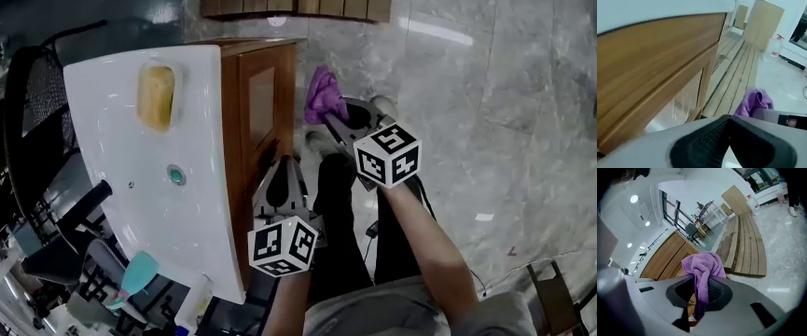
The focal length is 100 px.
Query: camera to pixel (756, 81) longer than camera to the cloth at pixel (755, 102)?
Result: Yes
Query: camera to pixel (778, 27) longer than camera to pixel (738, 70)?
Result: Yes
Query: camera to pixel (762, 48) longer than camera to pixel (783, 65)?
Result: Yes
Query: camera to pixel (745, 4) longer than camera to pixel (707, 9)?
Result: Yes
